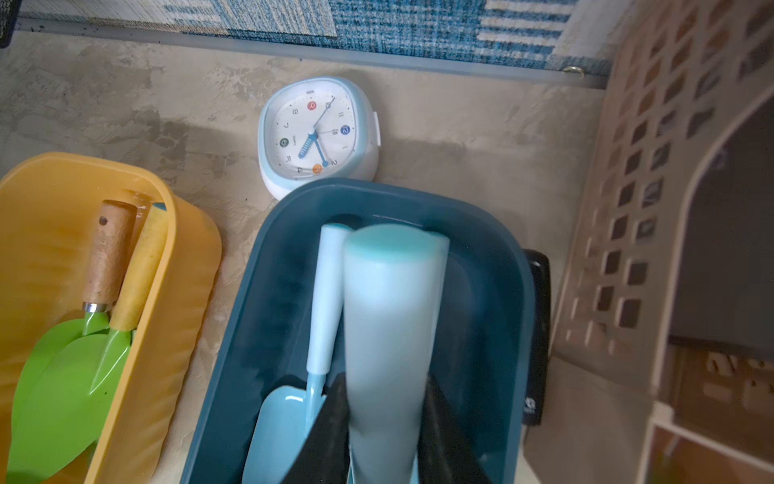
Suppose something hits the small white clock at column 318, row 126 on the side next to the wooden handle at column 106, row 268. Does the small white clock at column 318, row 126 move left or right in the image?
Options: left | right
right
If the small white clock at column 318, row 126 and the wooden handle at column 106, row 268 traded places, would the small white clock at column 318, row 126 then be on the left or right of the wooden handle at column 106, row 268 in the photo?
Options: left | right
left
